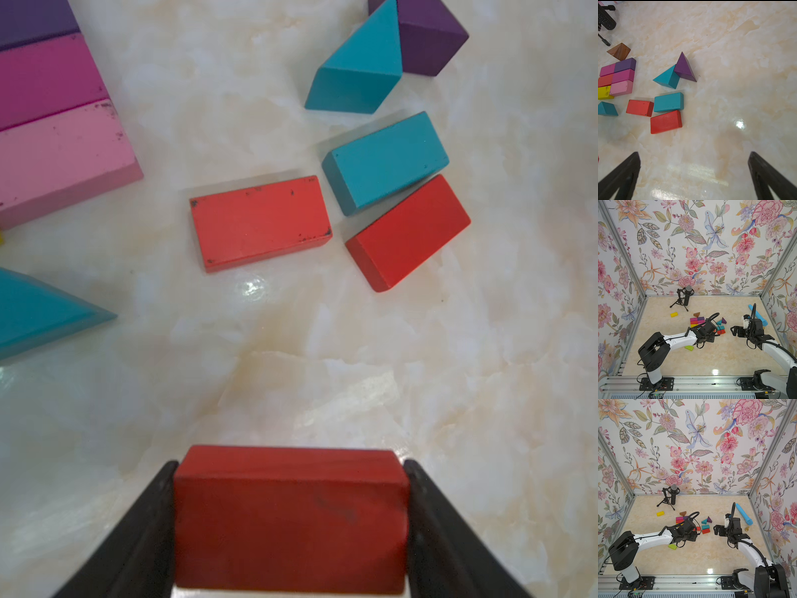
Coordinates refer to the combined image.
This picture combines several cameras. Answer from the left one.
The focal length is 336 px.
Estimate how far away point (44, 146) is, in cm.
13.3
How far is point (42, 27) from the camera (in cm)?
13.7
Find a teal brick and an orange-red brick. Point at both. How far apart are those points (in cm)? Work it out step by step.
Teal brick: pixel (385, 159), depth ~ 16.6 cm
Orange-red brick: pixel (259, 222), depth ~ 14.8 cm
Gap in the image plane ~ 6.9 cm
Depth gap = 16.6 - 14.8 = 1.8 cm
Straight-line distance = sqrt(gap in the image plane**2 + depth gap**2) = sqrt(6.9**2 + 1.8**2) = 7.1 cm
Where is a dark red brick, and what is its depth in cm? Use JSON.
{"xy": [289, 518], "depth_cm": 7.9}
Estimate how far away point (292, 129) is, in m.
0.173
